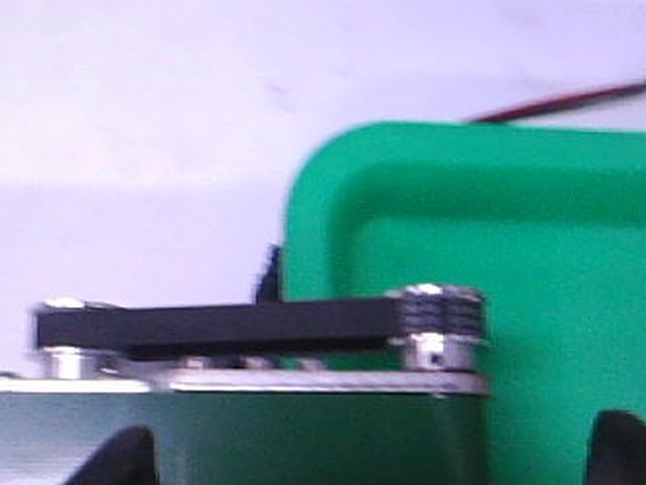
Q1. depth from camera for the spot at 142,257
A1. 30.6 cm

Q2. What's the distance between the spot at 217,267 and the spot at 418,198?
A2. 6.7 cm

Q3. Say how far the spot at 231,391 is from the spot at 142,257.
A3. 8.7 cm

Q4. What is the Euclidean distance between the spot at 113,207 and the spot at 103,123?
A4. 3.0 cm

